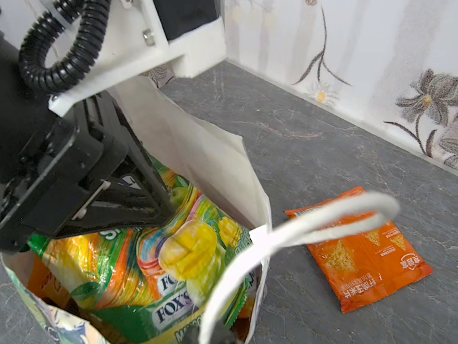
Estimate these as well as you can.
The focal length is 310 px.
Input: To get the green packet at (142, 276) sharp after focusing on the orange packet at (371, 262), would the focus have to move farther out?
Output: no
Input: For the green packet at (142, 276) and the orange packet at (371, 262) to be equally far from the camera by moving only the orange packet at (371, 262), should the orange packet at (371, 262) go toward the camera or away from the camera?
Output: toward the camera
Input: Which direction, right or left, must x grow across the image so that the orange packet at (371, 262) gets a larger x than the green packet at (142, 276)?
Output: right
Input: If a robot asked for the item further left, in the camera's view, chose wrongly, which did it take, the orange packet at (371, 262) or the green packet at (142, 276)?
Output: the orange packet
